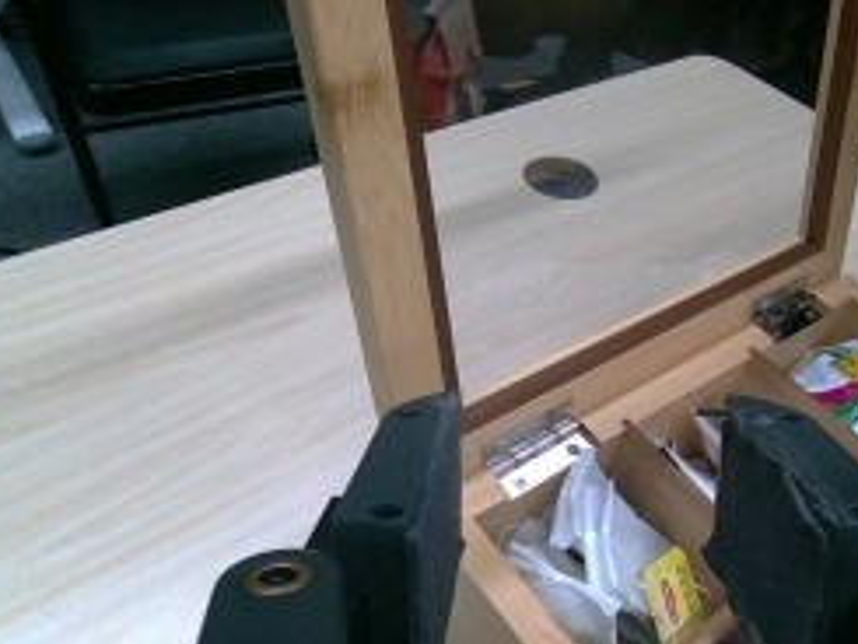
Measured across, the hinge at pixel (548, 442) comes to 0.8 inches.
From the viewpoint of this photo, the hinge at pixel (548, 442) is 10.1 inches away.
